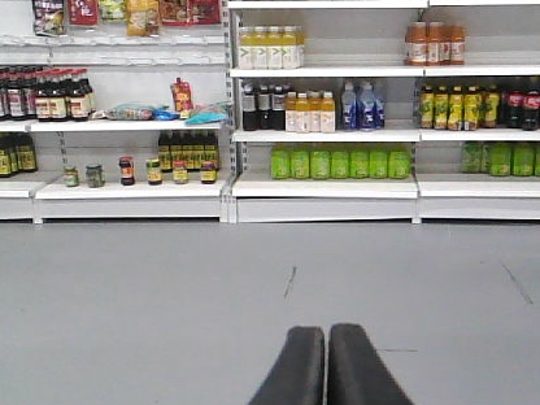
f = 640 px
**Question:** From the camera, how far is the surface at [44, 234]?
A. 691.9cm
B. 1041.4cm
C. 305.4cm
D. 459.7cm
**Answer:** C.

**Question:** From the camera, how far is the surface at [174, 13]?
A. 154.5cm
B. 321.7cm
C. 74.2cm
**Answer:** B.

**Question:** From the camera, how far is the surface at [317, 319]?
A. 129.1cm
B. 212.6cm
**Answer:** B.

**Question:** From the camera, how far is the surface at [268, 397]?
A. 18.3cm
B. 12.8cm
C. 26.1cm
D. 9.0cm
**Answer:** D.

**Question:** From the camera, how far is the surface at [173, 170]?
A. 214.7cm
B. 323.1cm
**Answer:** B.

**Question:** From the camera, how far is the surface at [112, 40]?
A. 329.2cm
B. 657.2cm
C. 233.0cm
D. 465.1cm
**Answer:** A.

